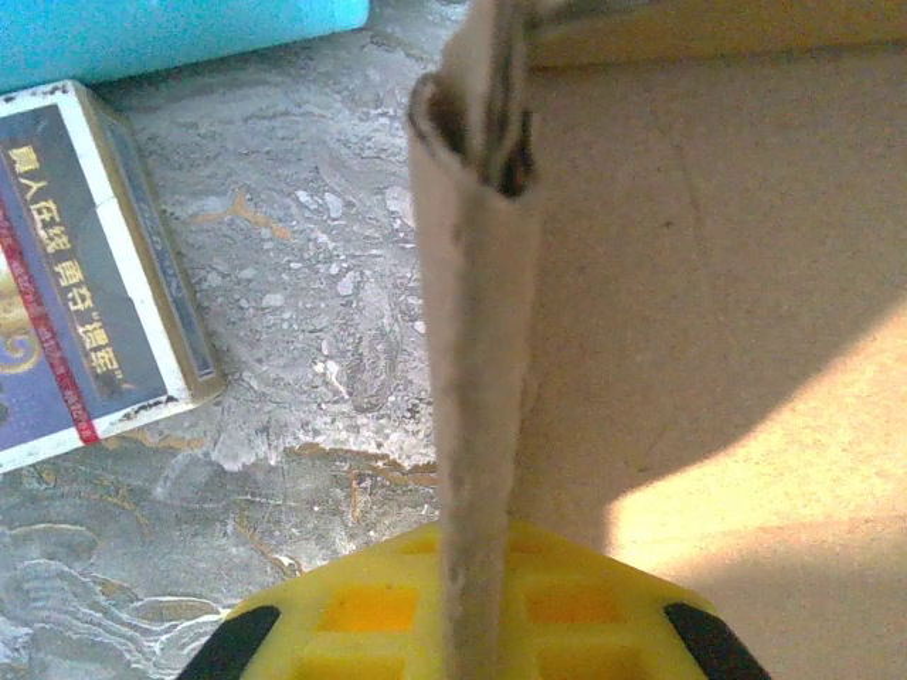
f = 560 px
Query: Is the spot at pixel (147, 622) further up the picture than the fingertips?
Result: No.
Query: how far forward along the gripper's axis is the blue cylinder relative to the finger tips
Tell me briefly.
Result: Estimated 0.033m.
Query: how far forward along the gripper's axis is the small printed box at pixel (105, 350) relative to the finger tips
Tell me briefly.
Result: Estimated 0.016m.
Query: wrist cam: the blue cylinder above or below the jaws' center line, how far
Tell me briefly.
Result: 0.077m up in the tool frame.
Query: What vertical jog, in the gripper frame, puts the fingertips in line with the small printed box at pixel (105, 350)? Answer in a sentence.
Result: It's 0.029m up.
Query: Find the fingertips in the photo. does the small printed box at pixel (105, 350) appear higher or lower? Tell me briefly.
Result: In the photo, the small printed box at pixel (105, 350) appears higher than the fingertips.
